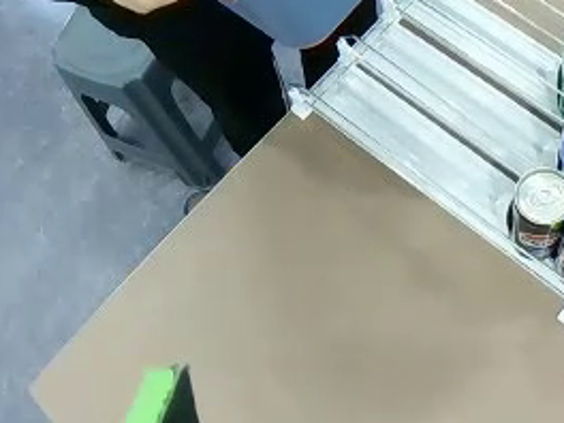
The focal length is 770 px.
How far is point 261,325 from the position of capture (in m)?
0.775

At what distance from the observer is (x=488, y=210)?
0.746 m

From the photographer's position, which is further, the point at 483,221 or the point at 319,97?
the point at 319,97

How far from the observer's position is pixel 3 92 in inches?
83.86

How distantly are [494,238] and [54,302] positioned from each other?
1375 millimetres

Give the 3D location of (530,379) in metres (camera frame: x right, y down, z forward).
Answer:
(0.230, 0.162, 0.688)

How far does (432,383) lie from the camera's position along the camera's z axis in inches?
28.05

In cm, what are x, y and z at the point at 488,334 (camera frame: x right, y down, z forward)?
(19.5, 12.0, 71.3)

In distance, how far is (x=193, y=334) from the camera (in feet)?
2.592

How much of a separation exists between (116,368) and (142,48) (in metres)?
0.878

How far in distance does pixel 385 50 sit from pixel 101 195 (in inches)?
48.90

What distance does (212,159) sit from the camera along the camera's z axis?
1.816 m

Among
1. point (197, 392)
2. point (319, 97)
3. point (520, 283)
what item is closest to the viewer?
point (520, 283)

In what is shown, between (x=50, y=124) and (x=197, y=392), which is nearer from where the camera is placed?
(x=197, y=392)

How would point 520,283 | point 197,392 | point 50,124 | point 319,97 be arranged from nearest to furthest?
point 520,283
point 197,392
point 319,97
point 50,124

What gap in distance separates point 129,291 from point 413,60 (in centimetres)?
40.0

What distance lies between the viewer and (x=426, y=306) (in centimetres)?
73.8

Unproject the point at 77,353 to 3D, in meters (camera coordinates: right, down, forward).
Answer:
(-0.226, 0.156, 0.817)

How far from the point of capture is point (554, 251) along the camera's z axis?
0.680 m

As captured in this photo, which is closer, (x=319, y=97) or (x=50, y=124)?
(x=319, y=97)

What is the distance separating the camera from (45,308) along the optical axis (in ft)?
6.075

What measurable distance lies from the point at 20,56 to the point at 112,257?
73.1 centimetres

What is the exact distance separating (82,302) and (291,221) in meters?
1.165
